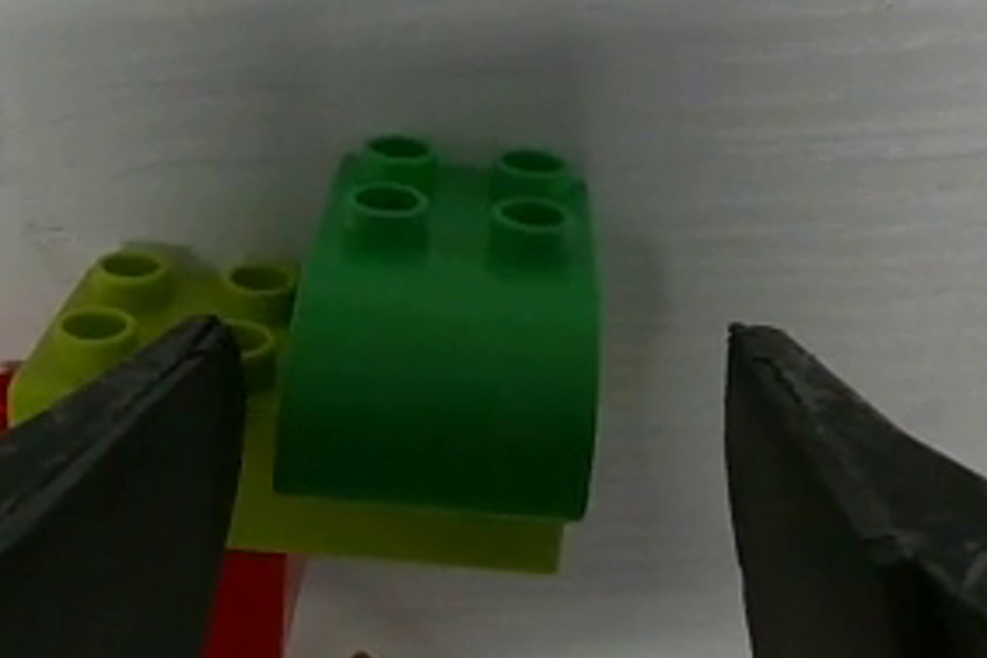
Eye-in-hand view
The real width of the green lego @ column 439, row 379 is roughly 0.03 m.
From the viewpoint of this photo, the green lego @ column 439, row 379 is 0.14 m away.
